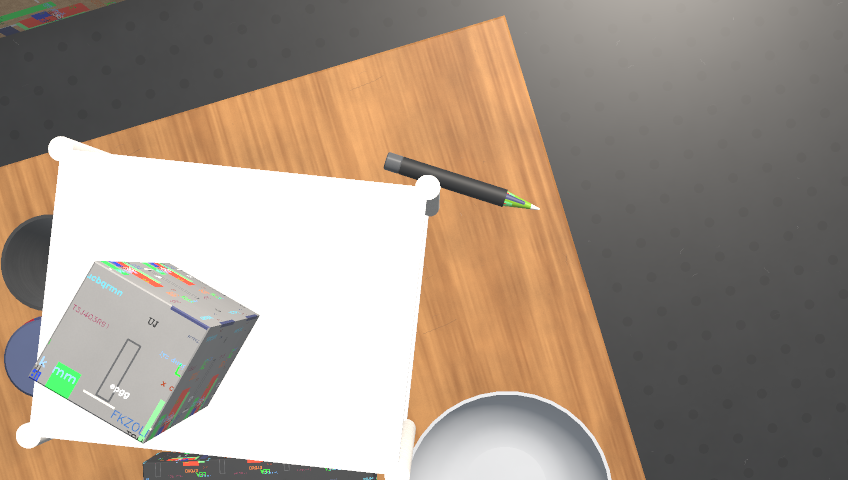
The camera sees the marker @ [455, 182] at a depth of 119.2 cm.
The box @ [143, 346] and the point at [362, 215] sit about 24.5 cm from each other.
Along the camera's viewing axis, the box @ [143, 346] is 72.4 cm out.
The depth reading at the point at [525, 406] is 117.6 cm.
